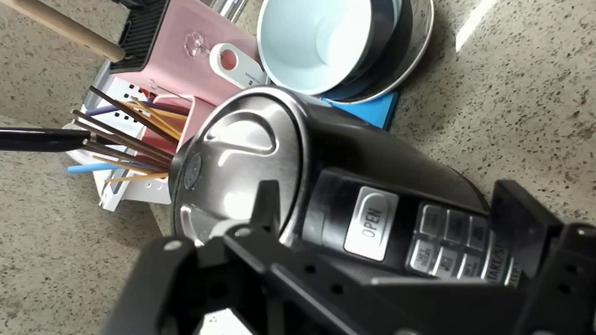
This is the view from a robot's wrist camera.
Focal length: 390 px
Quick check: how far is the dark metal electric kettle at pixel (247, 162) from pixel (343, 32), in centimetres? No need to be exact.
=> Roughly 32 cm in a straight line.
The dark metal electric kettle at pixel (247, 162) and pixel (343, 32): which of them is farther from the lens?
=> Pixel (343, 32).
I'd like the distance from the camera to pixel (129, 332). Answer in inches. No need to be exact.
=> About 3 in.
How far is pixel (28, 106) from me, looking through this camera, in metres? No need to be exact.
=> Estimated at 0.75 m.
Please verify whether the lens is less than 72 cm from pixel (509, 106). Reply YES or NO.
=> YES
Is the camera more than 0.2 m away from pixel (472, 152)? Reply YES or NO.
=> YES
